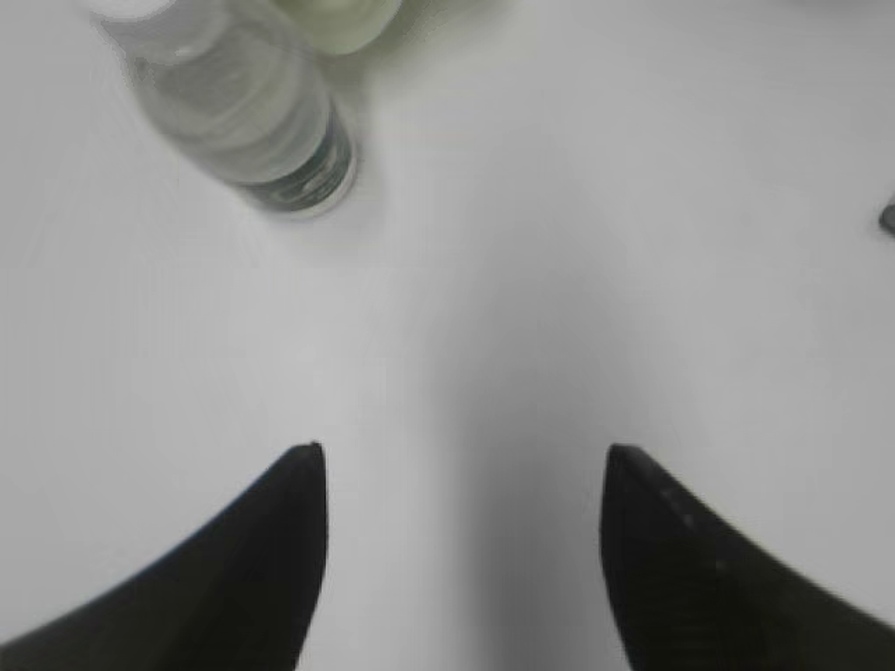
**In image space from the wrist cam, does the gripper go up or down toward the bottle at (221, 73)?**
up

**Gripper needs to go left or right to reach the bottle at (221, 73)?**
left

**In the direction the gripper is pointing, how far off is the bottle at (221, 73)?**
13.0 centimeters

